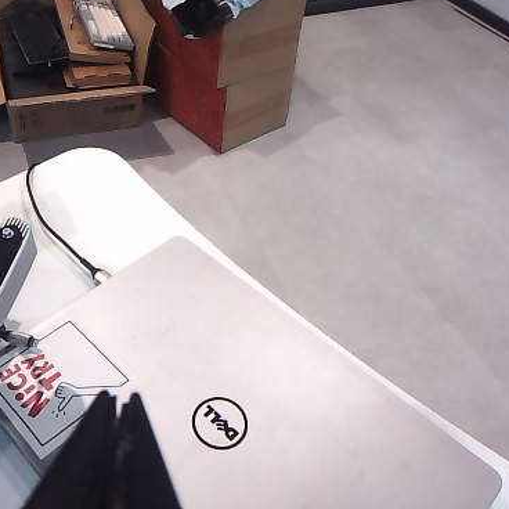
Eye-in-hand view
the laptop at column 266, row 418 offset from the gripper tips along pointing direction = 23.7 cm.
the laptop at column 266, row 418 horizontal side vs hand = Right.
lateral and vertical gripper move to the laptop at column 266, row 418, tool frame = Right: 6.6 cm, down: 30.7 cm.
